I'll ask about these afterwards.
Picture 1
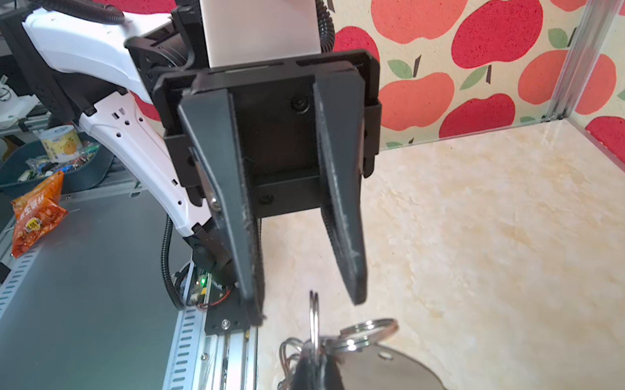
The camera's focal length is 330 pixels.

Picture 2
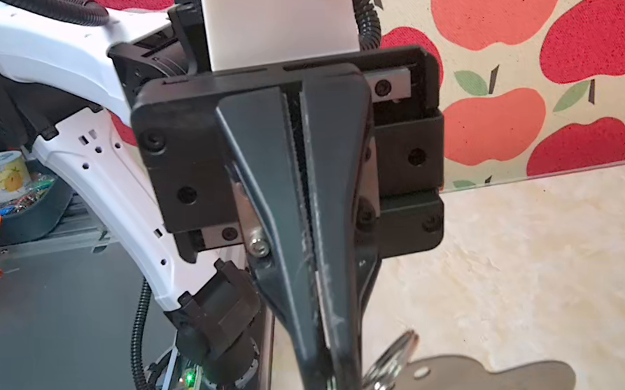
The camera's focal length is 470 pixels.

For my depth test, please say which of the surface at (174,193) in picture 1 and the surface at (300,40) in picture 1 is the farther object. surface at (174,193) in picture 1
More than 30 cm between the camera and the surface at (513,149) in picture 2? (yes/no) yes
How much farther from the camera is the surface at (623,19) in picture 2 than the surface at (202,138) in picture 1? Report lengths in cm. 54.3
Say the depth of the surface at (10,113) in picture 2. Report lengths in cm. 41.6
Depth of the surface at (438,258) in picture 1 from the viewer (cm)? 56.0
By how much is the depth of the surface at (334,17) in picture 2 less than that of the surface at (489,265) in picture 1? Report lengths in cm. 37.8
